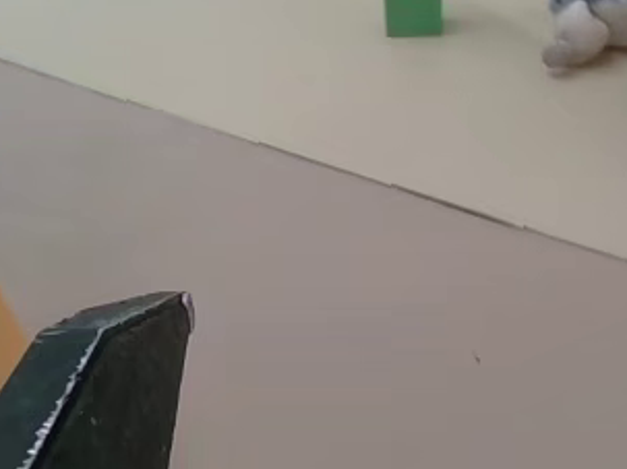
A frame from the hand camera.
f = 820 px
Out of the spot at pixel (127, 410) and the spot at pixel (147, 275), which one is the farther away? the spot at pixel (147, 275)
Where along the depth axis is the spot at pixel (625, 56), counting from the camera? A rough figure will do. approx. 49 centimeters
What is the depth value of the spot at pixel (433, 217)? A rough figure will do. approx. 35 centimeters
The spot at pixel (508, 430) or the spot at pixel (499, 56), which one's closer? the spot at pixel (508, 430)
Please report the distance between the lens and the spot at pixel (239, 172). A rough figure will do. approx. 41 centimeters
